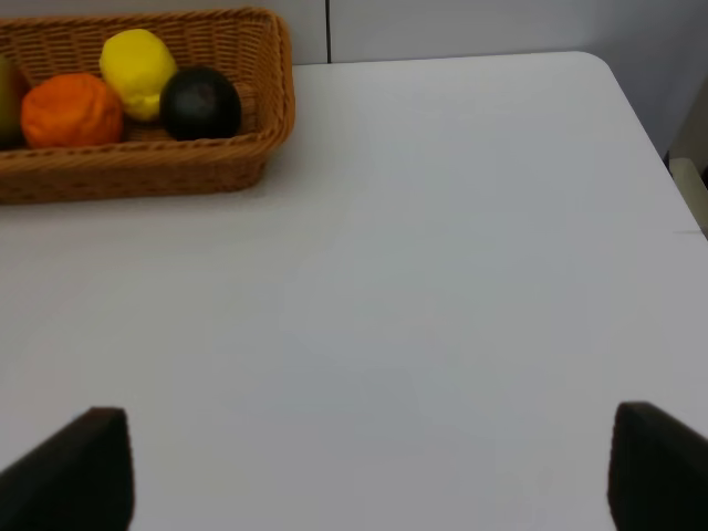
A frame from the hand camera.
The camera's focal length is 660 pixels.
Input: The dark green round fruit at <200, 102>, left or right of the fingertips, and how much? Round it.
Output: 12 centimeters to the left
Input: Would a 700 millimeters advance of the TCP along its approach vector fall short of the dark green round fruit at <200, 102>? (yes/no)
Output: no
